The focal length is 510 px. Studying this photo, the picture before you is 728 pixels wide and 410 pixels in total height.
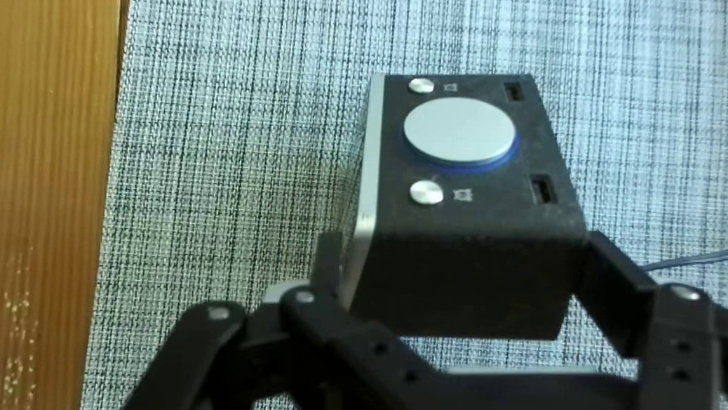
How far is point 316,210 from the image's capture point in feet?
0.86

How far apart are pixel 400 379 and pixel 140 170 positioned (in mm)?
216

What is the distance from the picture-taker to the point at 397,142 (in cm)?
17.3

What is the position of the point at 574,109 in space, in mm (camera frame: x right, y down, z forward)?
(112, -51, 272)

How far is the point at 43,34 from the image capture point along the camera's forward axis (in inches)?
10.30

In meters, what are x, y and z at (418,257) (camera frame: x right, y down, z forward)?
(0.016, 0.015, 0.148)

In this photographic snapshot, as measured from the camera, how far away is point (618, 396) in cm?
9.2

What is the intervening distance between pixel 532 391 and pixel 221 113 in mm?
215

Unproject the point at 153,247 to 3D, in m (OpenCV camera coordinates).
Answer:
(-0.105, 0.021, 0.259)

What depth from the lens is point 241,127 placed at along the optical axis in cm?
26.4

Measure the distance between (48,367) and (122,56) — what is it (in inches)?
6.26

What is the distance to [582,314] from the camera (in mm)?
268

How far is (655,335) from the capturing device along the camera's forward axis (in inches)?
3.88

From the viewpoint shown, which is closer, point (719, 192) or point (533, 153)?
point (533, 153)

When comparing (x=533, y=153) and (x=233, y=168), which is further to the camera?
(x=233, y=168)

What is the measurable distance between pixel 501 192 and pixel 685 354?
70 mm

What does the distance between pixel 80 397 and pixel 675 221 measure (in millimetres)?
315

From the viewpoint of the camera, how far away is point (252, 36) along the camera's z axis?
0.27 meters

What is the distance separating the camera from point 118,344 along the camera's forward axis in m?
0.26

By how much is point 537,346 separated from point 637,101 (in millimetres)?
140
